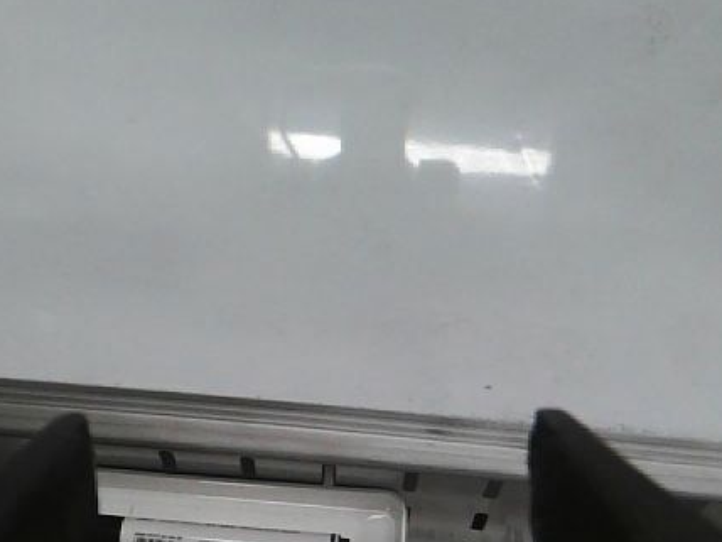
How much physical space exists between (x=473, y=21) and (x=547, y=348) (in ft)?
0.36

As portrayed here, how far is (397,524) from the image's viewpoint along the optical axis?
419 mm

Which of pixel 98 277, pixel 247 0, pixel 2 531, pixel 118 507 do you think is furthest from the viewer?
pixel 118 507

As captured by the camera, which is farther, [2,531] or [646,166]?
[646,166]

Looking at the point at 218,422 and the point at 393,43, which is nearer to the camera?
the point at 393,43

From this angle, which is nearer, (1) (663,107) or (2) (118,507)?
(1) (663,107)

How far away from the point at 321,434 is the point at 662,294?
0.12 meters

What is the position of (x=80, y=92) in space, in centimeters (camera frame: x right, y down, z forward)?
(-9.0, -5.7, 25.9)

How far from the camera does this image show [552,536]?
0.10m

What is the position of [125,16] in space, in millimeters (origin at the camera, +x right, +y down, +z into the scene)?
(-73, -79, 253)

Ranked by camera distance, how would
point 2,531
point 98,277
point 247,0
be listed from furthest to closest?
point 98,277, point 247,0, point 2,531

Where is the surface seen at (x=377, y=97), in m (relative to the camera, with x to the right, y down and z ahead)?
(0.005, -0.054, 0.258)

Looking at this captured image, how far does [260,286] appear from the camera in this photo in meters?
0.27

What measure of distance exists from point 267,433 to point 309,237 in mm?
69

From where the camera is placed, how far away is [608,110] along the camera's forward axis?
10.17 inches

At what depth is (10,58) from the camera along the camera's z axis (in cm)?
25.7

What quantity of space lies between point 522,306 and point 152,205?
0.412 feet

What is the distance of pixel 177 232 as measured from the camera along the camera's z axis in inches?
10.60

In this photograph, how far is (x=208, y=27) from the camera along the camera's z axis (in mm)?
253

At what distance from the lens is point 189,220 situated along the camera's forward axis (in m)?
0.27

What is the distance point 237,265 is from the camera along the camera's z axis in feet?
0.89

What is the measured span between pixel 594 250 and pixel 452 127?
0.06 meters

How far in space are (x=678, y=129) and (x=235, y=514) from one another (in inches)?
10.94
